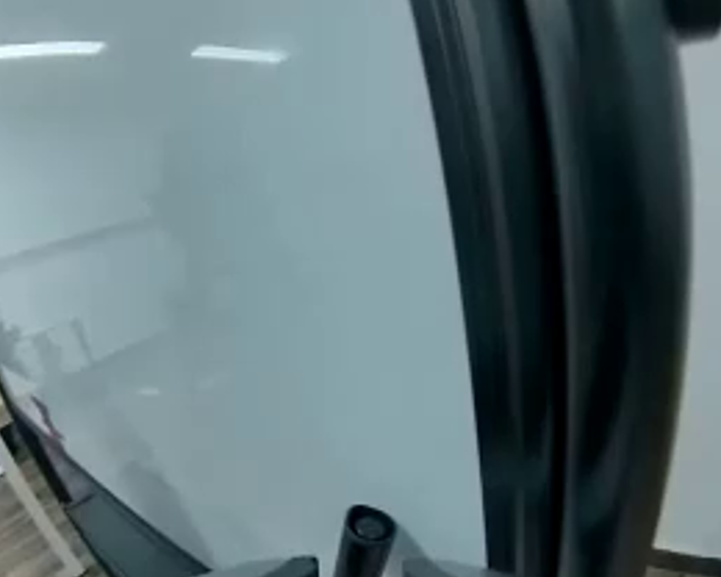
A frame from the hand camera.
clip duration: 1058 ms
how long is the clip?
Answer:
1058 ms
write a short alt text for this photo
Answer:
a close-up of a shiny pale panel with a thick black frame running down the right side.
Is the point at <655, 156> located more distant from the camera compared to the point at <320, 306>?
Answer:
Nope.
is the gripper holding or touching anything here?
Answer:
a dark cylinder pokes up at the bottom edge near the gripper, but it's not clear whether it's being held.
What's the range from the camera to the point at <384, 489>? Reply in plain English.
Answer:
In this image, the depth of the point at <384, 489> is roughly 116 millimetres.
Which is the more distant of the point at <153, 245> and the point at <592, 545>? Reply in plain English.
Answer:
Ranking the point at <153, 245> and the point at <592, 545> by depth, the farther comes out as the point at <153, 245>.
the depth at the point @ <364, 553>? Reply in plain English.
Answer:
The point @ <364, 553> appears at a camera distance of 116 millimetres.
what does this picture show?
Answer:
it's a close, warped view of a glossy pale surface with ceiling lights reflected in it, a thick black edge on the right, a dark round-ended cylinder at the bottom and a bit of wood-look floor in the lower left corner.
